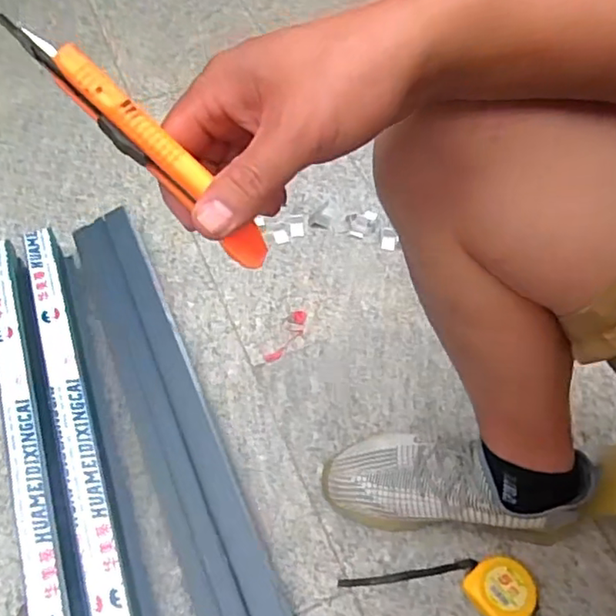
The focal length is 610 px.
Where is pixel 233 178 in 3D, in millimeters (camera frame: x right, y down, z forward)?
(-35, -61, 285)

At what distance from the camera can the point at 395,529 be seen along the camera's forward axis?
0.706 metres

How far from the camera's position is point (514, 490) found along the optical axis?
60.9cm

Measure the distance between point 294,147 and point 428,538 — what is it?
1.845 ft

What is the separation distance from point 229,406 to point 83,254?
0.322 metres

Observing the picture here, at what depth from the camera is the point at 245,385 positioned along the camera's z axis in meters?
0.812

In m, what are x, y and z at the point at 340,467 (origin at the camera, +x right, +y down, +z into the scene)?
(0.038, 0.187, 0.712)

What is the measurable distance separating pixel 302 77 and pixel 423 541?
0.581 meters

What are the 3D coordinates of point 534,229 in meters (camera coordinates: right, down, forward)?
(0.138, -0.048, 0.378)

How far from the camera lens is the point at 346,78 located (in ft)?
0.919

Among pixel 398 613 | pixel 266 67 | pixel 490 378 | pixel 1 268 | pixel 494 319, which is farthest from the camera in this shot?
pixel 1 268

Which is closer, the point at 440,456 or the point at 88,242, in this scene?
the point at 440,456

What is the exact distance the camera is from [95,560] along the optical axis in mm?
608

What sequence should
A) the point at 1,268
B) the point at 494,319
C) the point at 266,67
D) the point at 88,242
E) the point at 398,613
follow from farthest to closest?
the point at 88,242, the point at 1,268, the point at 398,613, the point at 494,319, the point at 266,67

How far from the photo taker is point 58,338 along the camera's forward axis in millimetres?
748

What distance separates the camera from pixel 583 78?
0.327 metres

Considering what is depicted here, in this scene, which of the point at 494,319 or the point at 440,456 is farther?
the point at 440,456

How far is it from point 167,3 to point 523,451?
3.846 feet

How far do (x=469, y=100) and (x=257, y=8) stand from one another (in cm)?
109.9

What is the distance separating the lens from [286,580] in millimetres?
682

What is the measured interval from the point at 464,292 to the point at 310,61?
0.712 ft

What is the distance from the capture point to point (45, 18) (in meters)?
1.290

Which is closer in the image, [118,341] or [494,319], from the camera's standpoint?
[494,319]
